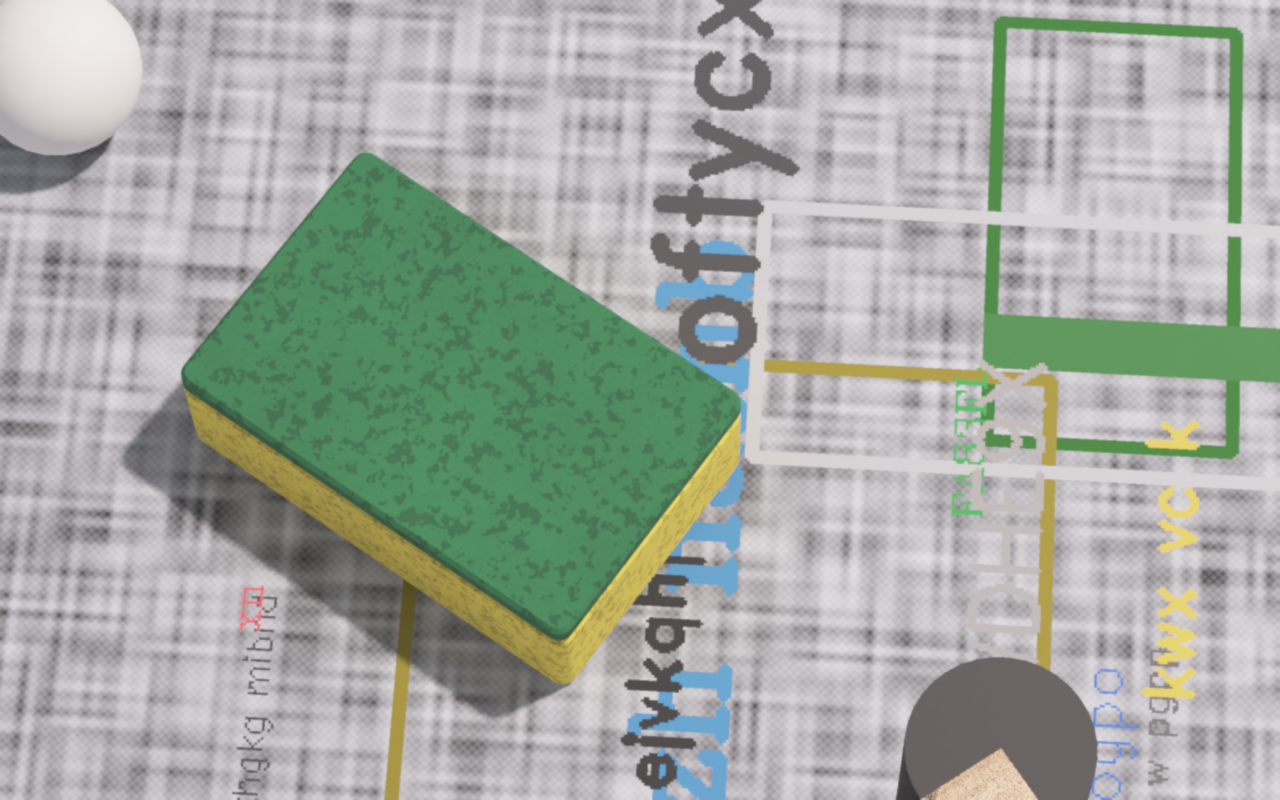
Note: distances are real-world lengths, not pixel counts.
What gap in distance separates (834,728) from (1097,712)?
0.059 metres

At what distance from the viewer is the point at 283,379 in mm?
972

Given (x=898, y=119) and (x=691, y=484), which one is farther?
(x=898, y=119)

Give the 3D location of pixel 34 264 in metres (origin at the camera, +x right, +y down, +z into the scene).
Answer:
(-0.142, -0.032, 1.023)

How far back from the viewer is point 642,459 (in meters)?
0.964

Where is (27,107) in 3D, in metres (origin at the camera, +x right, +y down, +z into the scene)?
(-0.140, -0.067, 1.004)

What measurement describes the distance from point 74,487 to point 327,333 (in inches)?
2.91

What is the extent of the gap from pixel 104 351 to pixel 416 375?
0.086 metres

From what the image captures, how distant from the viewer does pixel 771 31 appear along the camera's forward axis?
1.045 m

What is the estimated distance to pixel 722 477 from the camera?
3.259ft

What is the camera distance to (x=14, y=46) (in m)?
1.002

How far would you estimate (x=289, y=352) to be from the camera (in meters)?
0.974

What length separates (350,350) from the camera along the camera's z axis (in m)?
0.974

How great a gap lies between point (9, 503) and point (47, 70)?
99 mm

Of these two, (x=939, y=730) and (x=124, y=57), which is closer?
(x=939, y=730)

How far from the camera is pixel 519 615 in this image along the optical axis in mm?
954
